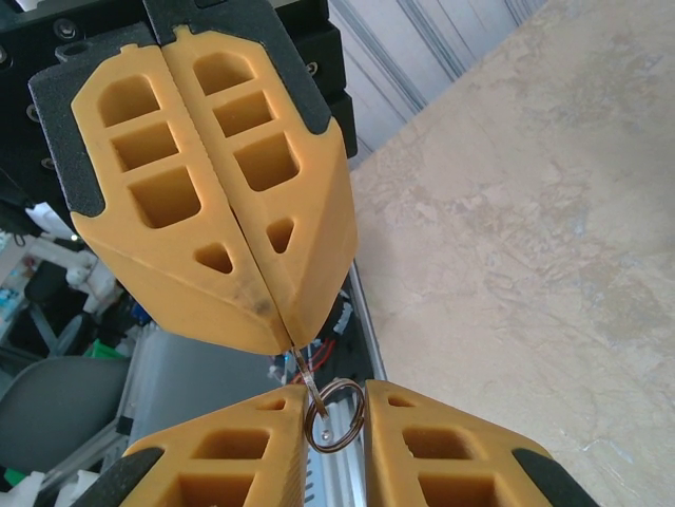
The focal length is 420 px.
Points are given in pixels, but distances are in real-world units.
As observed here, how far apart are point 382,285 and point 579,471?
256 millimetres

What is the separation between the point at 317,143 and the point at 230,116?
0.062ft

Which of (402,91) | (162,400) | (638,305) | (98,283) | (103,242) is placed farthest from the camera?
(98,283)

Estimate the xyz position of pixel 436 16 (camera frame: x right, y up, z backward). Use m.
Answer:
(0.145, 0.336, -0.592)

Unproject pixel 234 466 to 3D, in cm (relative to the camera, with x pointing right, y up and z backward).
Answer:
(-1.5, -3.2, -6.0)

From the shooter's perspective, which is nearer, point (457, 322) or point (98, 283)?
point (457, 322)

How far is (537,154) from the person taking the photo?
414 mm

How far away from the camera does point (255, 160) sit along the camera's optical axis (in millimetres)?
79

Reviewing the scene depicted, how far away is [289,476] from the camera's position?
0.208 feet

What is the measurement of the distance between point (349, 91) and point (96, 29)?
1.933 ft

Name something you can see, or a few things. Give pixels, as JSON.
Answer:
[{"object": "key ring", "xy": [361, 410]}]

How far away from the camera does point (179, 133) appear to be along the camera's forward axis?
0.076 metres

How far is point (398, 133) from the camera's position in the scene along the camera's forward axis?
0.623 m

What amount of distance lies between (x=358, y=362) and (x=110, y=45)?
37.9 centimetres

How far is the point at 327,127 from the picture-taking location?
0.079 m

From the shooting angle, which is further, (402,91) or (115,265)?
(402,91)

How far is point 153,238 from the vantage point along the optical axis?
69mm

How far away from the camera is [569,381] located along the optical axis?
0.287 metres
